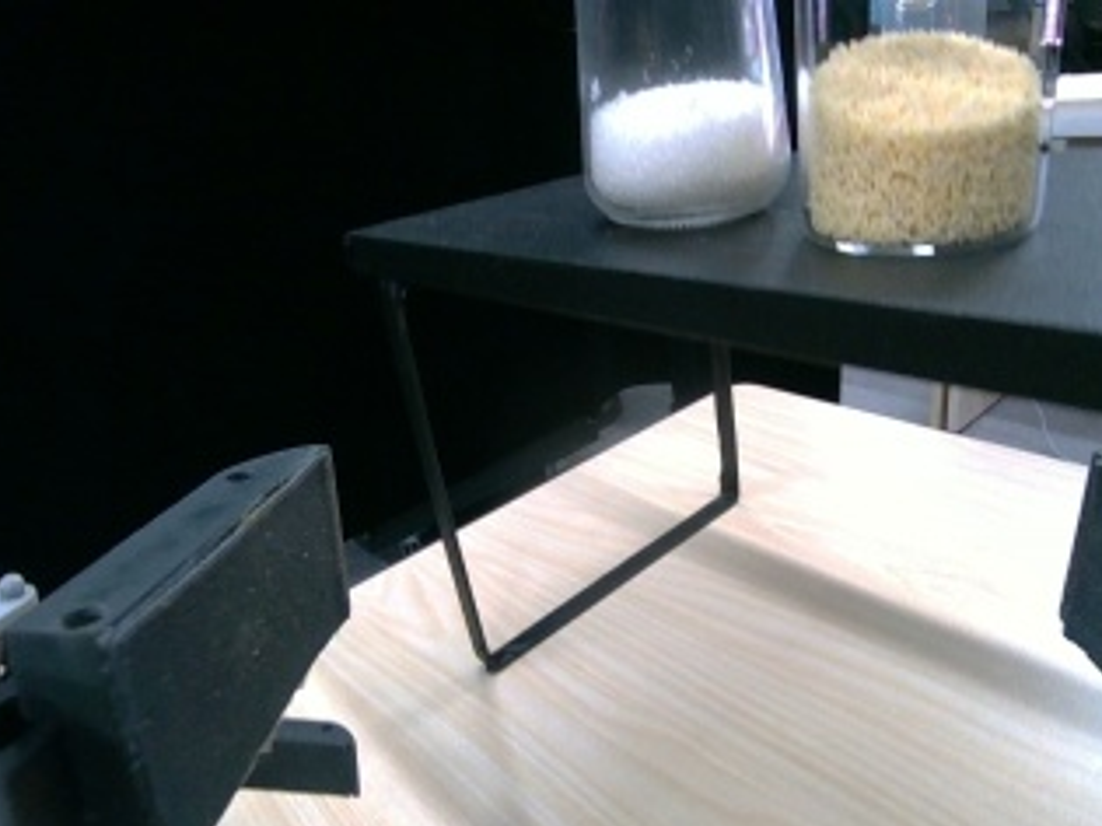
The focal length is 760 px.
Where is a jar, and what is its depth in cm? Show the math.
Position in the image: (925, 78)
Endpoints: (799, 127), (1047, 127)
Size in the image = 1047 - 799 = 248 px
Physical size ≈ 5.7 cm
Depth = focal length × physical size / size in the image = 760 × 5.7 / 248 = 17.5 cm
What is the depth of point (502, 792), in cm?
31.6
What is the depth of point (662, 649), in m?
0.381
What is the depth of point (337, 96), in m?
1.113
